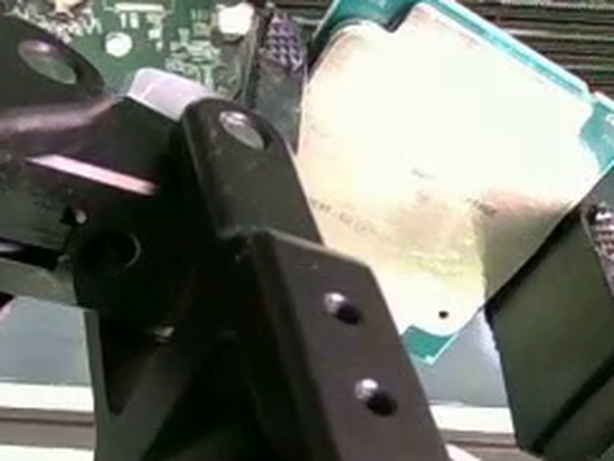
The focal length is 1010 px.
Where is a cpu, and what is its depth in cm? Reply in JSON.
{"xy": [440, 160], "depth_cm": 14.6}
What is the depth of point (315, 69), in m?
0.14
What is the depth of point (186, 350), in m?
0.10
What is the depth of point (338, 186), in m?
0.15
